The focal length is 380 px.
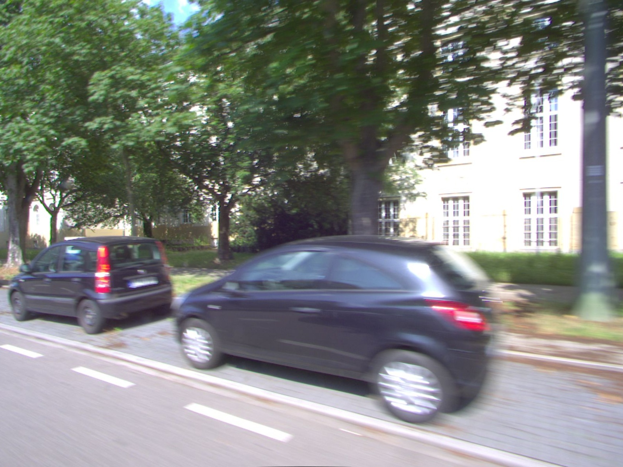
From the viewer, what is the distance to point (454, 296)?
9.97 feet

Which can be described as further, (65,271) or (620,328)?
(65,271)

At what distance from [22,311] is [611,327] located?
9821 mm

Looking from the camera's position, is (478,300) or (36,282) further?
(36,282)

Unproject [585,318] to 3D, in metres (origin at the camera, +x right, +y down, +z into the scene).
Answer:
(4.18, 1.26, 5.90)

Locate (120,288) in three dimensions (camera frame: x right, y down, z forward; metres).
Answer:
(-3.12, 0.87, 6.16)

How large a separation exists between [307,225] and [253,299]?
62.8ft

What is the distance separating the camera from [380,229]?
804 centimetres

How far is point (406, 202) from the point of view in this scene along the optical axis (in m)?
24.8

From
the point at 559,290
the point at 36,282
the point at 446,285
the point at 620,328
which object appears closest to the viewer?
the point at 446,285

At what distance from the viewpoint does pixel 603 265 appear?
5.77m

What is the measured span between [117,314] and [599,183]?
7.63m

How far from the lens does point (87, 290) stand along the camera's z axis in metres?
6.01

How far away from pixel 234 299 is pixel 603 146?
5769 millimetres

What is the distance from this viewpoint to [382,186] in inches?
316

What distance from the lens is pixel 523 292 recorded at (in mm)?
8561

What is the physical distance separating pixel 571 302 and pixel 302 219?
1693 centimetres

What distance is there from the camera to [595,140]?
585cm

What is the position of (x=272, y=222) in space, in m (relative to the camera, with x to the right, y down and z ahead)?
(-2.36, -0.65, 22.87)

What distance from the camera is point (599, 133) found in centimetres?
584

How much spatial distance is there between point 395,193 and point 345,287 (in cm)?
1793

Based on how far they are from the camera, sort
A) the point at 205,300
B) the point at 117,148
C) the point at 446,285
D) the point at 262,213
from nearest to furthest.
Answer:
the point at 446,285
the point at 205,300
the point at 117,148
the point at 262,213

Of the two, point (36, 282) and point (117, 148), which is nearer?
point (36, 282)
